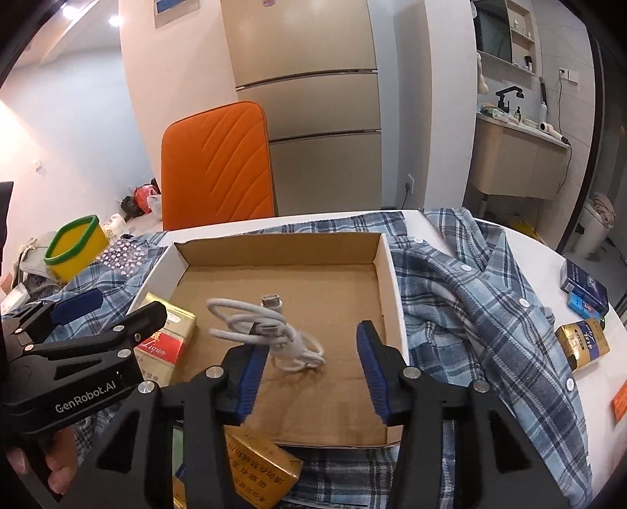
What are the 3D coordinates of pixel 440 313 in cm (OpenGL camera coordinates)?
(11.1, -4.3, -18.6)

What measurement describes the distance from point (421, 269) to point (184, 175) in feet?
1.920

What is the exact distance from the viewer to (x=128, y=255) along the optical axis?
0.984 ft

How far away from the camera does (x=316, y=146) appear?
839 mm

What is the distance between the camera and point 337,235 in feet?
0.750

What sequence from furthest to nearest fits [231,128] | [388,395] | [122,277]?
[231,128] > [122,277] > [388,395]

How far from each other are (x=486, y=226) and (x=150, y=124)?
178.8 cm

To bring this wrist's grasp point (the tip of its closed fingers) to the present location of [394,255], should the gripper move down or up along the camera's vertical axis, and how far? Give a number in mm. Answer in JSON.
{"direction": "up", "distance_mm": 45}

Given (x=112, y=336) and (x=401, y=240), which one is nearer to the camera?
(x=112, y=336)

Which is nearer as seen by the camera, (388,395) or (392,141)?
(388,395)

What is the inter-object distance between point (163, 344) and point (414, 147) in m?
1.288

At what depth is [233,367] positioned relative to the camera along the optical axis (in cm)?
8.3

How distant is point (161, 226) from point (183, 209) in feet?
5.800

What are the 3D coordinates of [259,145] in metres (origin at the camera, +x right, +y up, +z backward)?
(-0.110, 0.243, -0.439)

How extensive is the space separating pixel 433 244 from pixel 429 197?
93.3 centimetres

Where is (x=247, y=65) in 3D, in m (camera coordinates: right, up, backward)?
(-0.234, 0.705, -0.612)

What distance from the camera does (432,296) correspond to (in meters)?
0.197

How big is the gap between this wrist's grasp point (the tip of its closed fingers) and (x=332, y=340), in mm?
71

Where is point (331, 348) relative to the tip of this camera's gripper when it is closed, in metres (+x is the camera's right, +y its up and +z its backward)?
(0.014, -0.032, -0.059)

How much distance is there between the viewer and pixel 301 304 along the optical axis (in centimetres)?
22.2

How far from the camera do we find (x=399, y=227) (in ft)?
0.978

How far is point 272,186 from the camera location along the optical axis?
48.1cm

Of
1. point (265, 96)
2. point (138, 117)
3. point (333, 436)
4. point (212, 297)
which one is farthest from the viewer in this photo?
point (138, 117)

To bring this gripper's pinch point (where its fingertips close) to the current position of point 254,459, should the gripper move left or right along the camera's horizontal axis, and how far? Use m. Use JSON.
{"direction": "left", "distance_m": 0.029}

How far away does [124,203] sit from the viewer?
2.123 m

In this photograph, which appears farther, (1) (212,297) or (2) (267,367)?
(1) (212,297)

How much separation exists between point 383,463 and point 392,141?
5.016 feet
